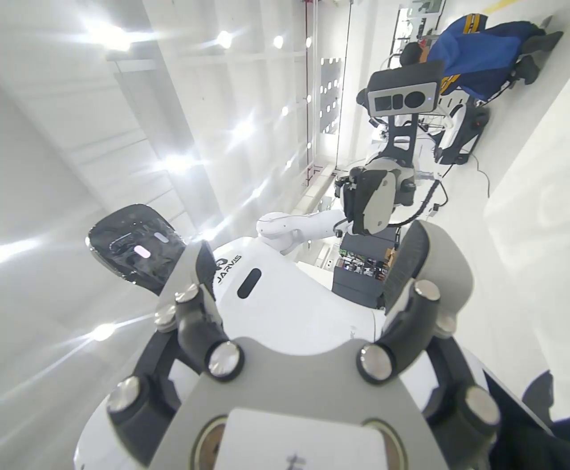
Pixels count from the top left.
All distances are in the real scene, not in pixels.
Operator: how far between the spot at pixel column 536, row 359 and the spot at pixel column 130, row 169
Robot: about 4.93 m
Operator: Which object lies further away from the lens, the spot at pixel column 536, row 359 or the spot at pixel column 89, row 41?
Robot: the spot at pixel column 89, row 41
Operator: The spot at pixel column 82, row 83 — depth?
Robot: about 2.64 m
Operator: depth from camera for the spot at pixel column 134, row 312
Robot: about 3.62 m
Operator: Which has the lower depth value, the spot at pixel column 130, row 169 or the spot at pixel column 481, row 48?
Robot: the spot at pixel column 481, row 48
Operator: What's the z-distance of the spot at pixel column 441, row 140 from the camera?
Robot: about 2.50 m
